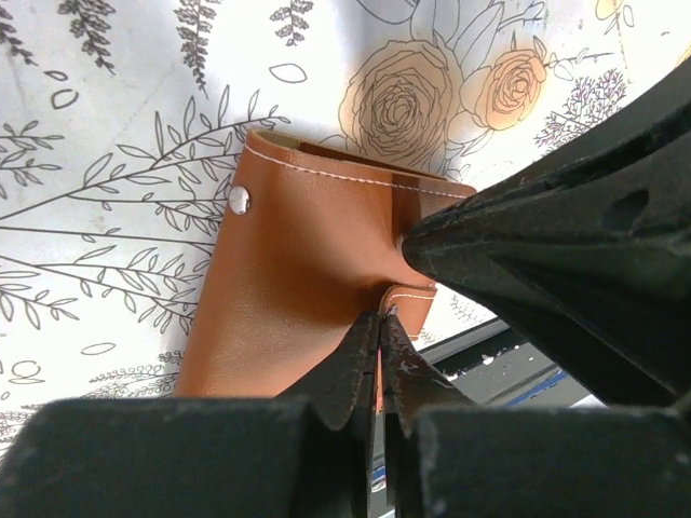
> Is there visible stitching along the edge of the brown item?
Yes, light-coloured stitching.
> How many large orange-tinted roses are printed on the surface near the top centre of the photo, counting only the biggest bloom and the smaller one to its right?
There are two orange-tinted roses printed there.
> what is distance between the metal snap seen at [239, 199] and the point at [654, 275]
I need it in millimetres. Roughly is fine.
91mm or so.
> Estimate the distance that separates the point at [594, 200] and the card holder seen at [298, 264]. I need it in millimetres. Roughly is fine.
Just about 75mm.
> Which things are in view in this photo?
In view are a brown leather-like item with a metal stud, a white surface printed with flowers and leafy branches, and the black gripper parts.
